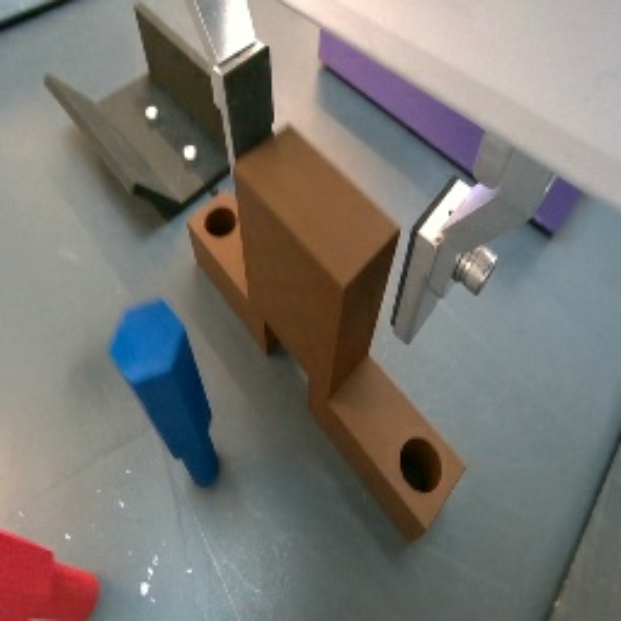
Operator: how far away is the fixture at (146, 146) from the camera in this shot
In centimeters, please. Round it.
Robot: 29 cm
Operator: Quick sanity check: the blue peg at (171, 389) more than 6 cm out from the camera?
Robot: yes
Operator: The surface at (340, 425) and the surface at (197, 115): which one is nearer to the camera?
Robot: the surface at (340, 425)
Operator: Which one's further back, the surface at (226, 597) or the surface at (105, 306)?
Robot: the surface at (105, 306)
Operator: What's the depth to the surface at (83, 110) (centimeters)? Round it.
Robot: 27 cm
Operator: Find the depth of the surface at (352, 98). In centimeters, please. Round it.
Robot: 33 cm
